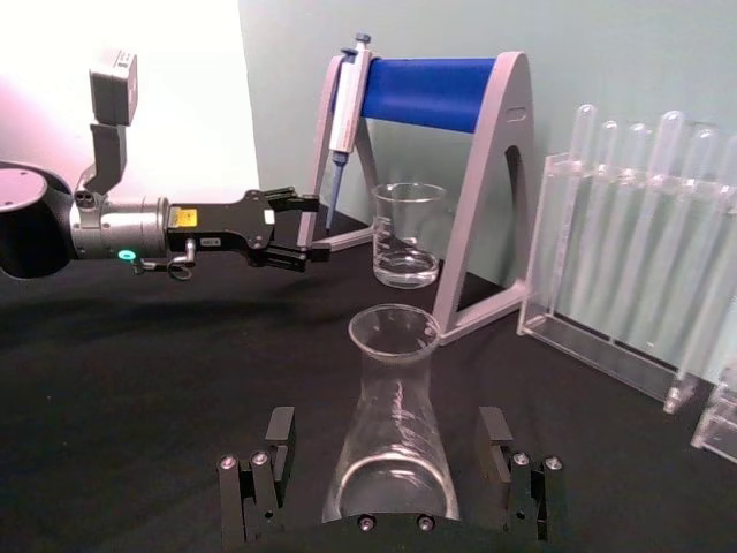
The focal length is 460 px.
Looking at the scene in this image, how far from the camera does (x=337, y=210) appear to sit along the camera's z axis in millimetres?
869

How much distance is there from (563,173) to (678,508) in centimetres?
27.1

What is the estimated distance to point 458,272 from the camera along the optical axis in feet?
1.455

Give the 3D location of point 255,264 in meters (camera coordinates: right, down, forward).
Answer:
(-0.103, -0.012, 0.422)

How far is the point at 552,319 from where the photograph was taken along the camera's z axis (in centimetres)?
50.0

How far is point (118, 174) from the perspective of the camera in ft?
1.183

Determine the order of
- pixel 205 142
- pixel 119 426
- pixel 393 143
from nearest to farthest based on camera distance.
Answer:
pixel 119 426, pixel 393 143, pixel 205 142

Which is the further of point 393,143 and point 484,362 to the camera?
point 393,143

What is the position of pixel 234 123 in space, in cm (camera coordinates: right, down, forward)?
(-31.2, -36.3, 107.2)

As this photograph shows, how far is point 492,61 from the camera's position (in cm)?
41.3

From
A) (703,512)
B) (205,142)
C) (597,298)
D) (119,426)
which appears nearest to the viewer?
(703,512)

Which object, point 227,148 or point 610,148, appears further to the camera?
point 227,148

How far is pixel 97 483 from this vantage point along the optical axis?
313mm

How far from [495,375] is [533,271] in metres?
0.113

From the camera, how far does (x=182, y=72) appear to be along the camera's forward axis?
97.1 centimetres

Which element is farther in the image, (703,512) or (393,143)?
(393,143)

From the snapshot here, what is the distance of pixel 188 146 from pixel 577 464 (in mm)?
1006

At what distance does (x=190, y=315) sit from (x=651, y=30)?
527 millimetres

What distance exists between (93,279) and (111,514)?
1.317ft

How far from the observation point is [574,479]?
315mm

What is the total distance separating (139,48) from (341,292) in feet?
2.398

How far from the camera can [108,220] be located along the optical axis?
387 mm

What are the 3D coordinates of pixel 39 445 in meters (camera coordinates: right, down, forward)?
(-0.250, 0.130, 0.345)
